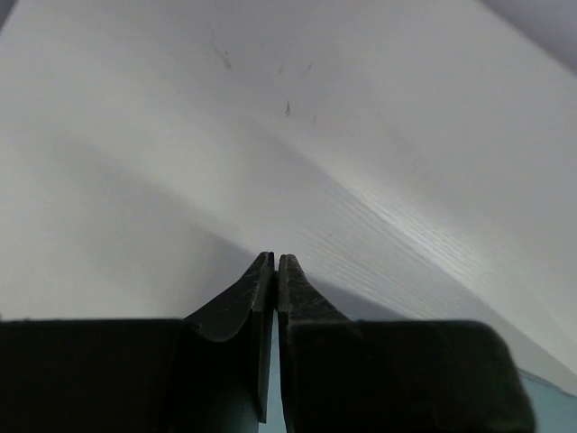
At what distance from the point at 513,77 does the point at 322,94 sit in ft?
0.460

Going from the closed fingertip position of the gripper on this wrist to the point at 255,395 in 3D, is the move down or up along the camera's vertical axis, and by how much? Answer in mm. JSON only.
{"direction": "down", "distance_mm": 23}

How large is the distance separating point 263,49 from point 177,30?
2.29 inches

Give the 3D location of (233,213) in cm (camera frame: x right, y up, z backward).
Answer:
(-4.1, 0.6, -24.7)

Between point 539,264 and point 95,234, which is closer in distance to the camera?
point 95,234

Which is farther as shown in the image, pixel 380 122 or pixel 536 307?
pixel 536 307

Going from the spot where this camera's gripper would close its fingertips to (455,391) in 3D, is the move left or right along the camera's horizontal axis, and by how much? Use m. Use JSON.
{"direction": "right", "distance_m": 0.020}

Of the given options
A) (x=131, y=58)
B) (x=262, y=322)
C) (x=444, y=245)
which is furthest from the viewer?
(x=444, y=245)

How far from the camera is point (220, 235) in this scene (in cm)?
24.8

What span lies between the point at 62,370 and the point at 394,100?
0.255m

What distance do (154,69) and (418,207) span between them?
20.6cm

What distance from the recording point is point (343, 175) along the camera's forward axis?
250 mm

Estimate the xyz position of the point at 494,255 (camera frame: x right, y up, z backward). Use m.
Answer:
(0.154, -0.026, -0.265)

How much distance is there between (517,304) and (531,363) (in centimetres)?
5.1

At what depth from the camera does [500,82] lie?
0.252 metres

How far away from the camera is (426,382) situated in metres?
0.030

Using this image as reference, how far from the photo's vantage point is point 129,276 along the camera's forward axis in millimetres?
247

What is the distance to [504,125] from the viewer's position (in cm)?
25.5

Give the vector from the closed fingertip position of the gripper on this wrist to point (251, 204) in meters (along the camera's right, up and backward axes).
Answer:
(-0.022, 0.028, -0.098)

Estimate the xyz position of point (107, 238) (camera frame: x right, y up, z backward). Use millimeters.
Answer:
(-127, -12, -243)

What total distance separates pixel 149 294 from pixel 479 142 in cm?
26.1

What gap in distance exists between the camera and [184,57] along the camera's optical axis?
233 mm

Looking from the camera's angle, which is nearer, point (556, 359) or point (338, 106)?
point (338, 106)

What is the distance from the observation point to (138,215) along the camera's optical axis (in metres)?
0.242

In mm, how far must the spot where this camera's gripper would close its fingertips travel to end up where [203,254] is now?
114

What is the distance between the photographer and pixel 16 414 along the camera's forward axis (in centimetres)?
2.9

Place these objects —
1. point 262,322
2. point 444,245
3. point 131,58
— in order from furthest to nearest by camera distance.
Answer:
point 444,245 > point 131,58 > point 262,322
